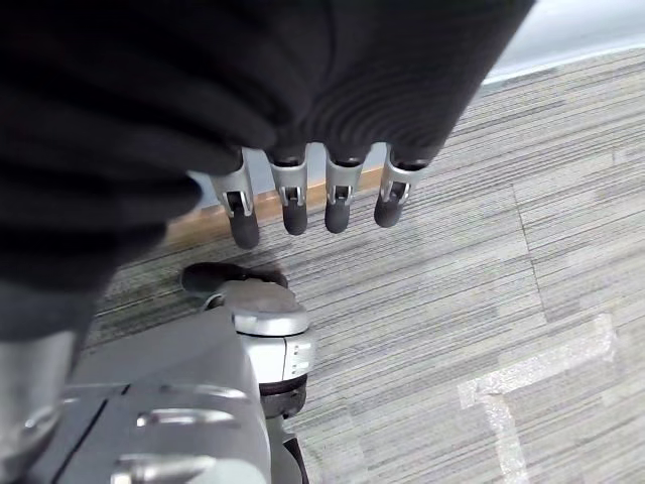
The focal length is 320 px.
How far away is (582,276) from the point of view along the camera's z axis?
642mm

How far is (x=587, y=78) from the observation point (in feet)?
1.964

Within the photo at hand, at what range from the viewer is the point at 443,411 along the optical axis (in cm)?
64.7

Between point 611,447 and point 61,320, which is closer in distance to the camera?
point 61,320

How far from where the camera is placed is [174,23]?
0.048 meters

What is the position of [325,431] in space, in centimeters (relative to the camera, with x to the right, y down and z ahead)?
(3.1, 34.1, 62.7)

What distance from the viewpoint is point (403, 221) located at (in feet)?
1.957

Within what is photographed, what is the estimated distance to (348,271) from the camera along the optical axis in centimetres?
59.7

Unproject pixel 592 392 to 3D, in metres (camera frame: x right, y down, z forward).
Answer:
(0.603, 0.287, 0.674)

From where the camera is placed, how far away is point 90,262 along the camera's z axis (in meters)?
0.069

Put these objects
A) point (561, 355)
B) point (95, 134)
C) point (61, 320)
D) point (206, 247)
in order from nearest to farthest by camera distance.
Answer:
1. point (95, 134)
2. point (61, 320)
3. point (206, 247)
4. point (561, 355)

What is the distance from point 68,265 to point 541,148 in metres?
0.758

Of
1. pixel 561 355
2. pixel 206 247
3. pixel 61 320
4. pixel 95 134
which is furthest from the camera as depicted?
pixel 561 355

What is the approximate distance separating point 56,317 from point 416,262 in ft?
1.954

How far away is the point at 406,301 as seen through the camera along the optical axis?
0.614 m

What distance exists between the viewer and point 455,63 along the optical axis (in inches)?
2.61

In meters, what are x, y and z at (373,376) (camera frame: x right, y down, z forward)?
(0.126, 0.233, 0.624)

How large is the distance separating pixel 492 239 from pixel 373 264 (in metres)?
0.239

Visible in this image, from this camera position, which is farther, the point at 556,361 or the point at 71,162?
the point at 556,361

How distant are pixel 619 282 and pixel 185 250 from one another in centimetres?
86.1

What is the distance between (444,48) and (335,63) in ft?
0.071

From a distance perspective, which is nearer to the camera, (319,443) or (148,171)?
(148,171)
